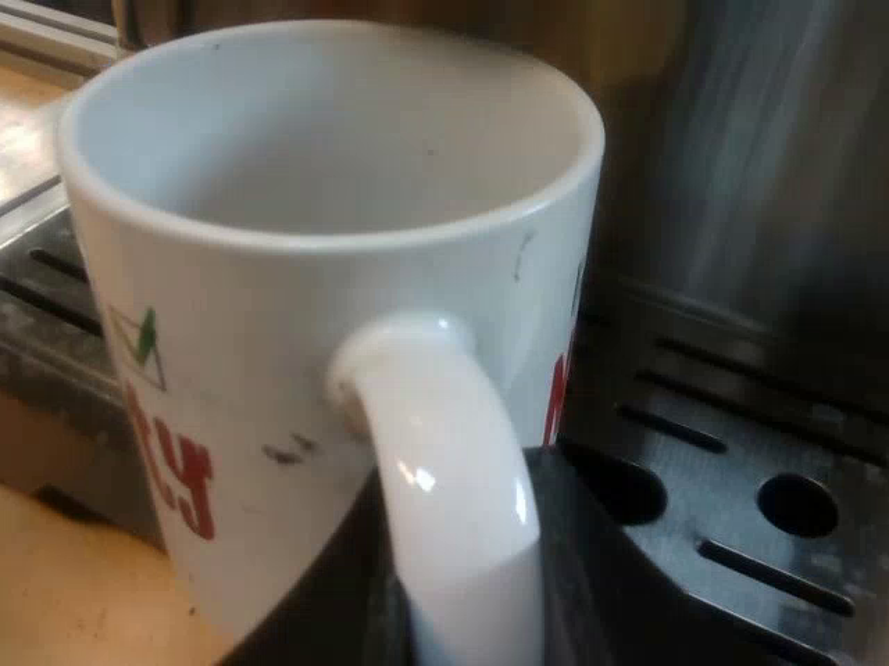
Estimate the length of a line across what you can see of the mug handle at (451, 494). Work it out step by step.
True size ≈ 1.6 cm
Opposite edges: (386, 516), (527, 470)
Size in the image = √((527 − 386)² + (516 − 470)²) = 148 px
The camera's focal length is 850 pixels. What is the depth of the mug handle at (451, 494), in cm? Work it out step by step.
Depth = focal length × true size ÷ size in the image = 850 × 1.6 ÷ 148 = 9.2 cm
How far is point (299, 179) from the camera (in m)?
0.187
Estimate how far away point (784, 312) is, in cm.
24.8
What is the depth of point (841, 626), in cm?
18.3
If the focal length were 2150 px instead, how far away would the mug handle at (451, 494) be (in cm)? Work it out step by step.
Depth = focal length × true size ÷ size in the image = 2150 × 1.6 ÷ 148 = 23.2 cm
